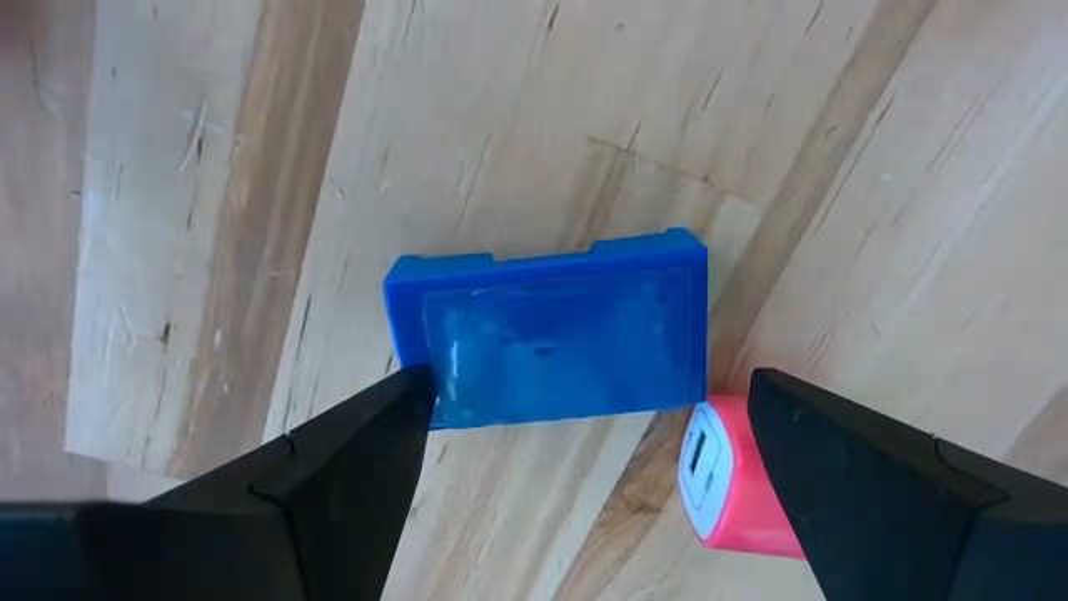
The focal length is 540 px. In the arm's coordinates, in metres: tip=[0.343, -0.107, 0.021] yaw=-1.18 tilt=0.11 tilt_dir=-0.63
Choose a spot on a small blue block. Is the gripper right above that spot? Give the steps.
Small blue block: pixel (558, 336)
Spot straight below the gripper: (585, 394)
Offset right in the picture ≈ -0.005 m
Offset up in the picture ≈ 0.013 m
Picture right, in the arm's axes = (cos(yaw), sin(yaw)) = (cos(-1.18), sin(-1.18)) = (0.381, -0.925)
Picture up, in the arm's axes = (-sin(yaw), cos(yaw)) = (0.925, 0.381)
Move = offset right × picture right + offset up × picture up = -0.005 × (0.381, -0.925) + 0.013 × (0.925, 0.381) = (0.010, 0.010) m
Target = tip + move = (0.343, -0.107) + (0.010, 0.010) = (0.353, -0.097) m
Length of the move = √(0.010² + 0.010²) = 0.014 m
Lined up (within 0.02 m)? 0.014 < 0.02, so yes
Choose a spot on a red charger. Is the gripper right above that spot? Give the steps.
Red charger: pixel (740, 523)
Spot straight below the gripper: (585, 394)
Offset right in the picture ≈ 0.030 m
Offset up in the picture ≈ -0.024 m
Picture right, in the arm's axes = (cos(yaw), sin(yaw)) = (cos(-1.18), sin(-1.18)) = (0.381, -0.925)
Picture up, in the arm's axes = (-sin(yaw), cos(yaw)) = (0.925, 0.381)
Move = offset right × picture right + offset up × picture up = 0.030 × (0.381, -0.925) + (-0.024) × (0.925, 0.381) = (-0.011, -0.037) m
Target = tip + move = (0.343, -0.107) + (-0.011, -0.037) = (0.332, -0.144) m
Length of the move = √((-0.011)² + (-0.037)²) = 0.039 m
Lined up (within 0.02 m)? 0.039 ≥ 0.02, so no
